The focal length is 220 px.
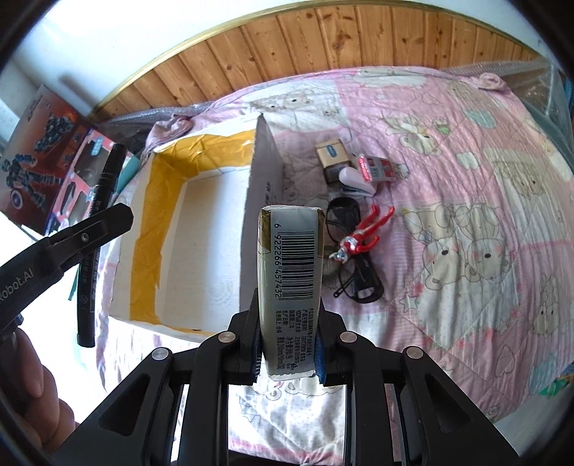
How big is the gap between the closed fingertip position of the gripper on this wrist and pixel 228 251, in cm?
22.2

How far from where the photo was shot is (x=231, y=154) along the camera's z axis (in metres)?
0.35

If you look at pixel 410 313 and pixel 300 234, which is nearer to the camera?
pixel 300 234

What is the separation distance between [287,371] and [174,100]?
69.5cm

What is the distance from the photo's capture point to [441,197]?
269 mm

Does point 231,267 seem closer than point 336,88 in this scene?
Yes

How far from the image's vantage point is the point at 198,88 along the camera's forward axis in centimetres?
47.2

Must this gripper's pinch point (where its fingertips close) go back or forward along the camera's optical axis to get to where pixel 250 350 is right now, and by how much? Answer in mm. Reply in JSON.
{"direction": "back", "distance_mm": 53}

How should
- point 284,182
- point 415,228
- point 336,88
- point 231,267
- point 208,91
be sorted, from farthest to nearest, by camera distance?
point 208,91 > point 336,88 > point 284,182 > point 231,267 > point 415,228

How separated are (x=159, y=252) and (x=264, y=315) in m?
0.33

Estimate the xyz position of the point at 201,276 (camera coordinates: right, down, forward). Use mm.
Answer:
(-132, 61, 331)

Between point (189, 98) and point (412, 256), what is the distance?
0.66 metres

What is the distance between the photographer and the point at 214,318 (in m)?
0.30

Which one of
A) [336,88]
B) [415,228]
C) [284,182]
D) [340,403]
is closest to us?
[340,403]

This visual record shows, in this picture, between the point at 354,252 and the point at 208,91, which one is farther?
the point at 208,91

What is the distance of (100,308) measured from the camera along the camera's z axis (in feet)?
1.19

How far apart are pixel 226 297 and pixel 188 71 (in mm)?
557

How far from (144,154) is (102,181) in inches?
18.10

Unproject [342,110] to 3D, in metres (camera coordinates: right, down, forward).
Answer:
(0.117, -0.255, 0.383)

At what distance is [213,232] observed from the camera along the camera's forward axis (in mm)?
356

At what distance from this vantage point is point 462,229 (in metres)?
0.24

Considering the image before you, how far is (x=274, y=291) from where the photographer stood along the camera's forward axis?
8.1 cm

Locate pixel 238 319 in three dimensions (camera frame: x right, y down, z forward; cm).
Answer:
(-2.1, 3.7, 9.3)

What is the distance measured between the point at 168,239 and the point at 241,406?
0.996 ft

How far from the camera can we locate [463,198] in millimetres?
258

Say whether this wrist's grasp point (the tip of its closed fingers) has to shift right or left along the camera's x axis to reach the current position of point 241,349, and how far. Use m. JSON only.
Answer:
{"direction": "left", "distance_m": 0.018}

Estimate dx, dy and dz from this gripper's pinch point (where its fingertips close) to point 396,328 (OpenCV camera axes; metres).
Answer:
(0.135, 0.075, 0.100)
